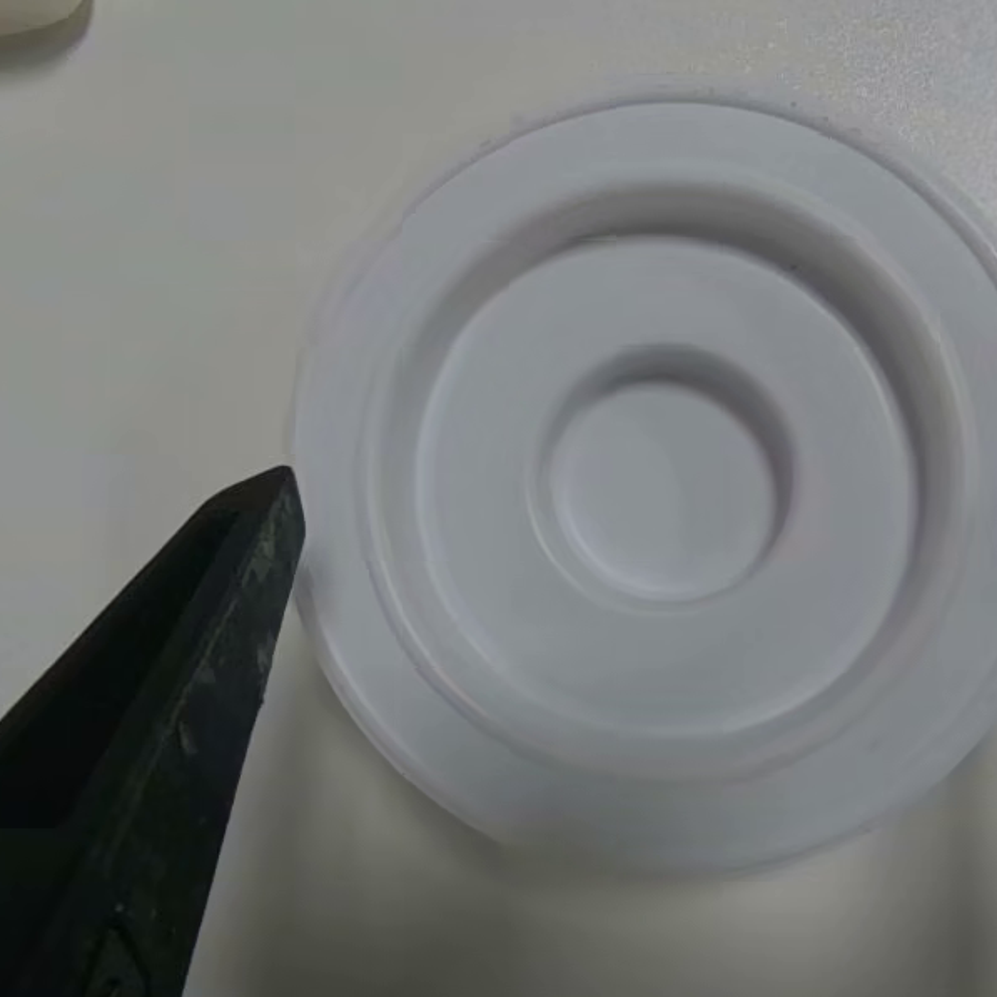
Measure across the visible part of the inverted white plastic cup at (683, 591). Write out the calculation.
Actual span ~ 10.0 cm
Opposite edges: (683, 94), (683, 869)
Span in the image = 869 - 94 = 775 px
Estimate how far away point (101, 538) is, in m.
0.194
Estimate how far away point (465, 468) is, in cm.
15.3
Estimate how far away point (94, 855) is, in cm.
7.2
